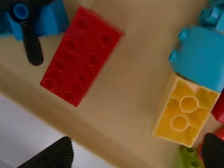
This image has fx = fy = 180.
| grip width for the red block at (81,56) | 32 mm |
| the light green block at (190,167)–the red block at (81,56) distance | 124 mm |
